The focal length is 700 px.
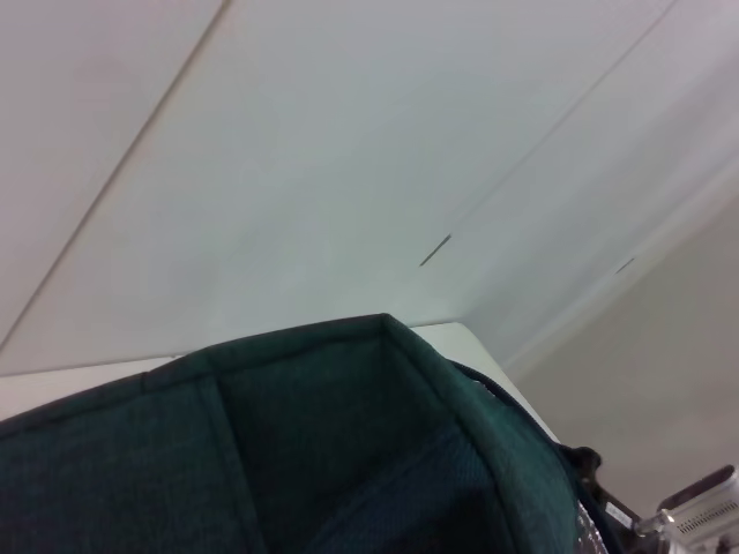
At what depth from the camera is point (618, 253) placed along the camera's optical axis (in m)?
1.122

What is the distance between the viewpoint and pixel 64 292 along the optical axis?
385 mm

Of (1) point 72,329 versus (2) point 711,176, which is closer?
(1) point 72,329

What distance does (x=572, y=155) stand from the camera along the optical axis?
656 mm

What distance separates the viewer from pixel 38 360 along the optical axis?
1.390ft

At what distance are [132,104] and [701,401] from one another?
134.9 centimetres

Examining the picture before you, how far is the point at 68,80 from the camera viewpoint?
0.280m

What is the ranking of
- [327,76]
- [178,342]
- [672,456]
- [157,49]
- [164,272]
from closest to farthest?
[157,49], [327,76], [164,272], [178,342], [672,456]

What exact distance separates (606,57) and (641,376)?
41.23 inches

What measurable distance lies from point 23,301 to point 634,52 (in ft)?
1.536

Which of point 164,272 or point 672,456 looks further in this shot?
point 672,456

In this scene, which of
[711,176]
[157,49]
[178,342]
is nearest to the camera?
[157,49]

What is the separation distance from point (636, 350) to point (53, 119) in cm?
134.9

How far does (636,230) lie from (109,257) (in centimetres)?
87.5

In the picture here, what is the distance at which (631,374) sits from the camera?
1.444 meters

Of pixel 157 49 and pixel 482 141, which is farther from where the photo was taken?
pixel 482 141

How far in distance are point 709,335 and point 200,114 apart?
50.54 inches

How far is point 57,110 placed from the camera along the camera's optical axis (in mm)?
288

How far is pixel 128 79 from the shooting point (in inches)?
11.64

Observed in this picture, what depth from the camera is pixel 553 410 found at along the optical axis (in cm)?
153.0

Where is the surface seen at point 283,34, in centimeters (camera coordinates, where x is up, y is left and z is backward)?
(11.3, 3.6, -32.4)

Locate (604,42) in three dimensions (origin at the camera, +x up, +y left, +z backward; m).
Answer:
(0.170, -0.173, -0.508)

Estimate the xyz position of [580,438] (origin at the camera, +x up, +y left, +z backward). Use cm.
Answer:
(-33.6, -46.1, -150.1)
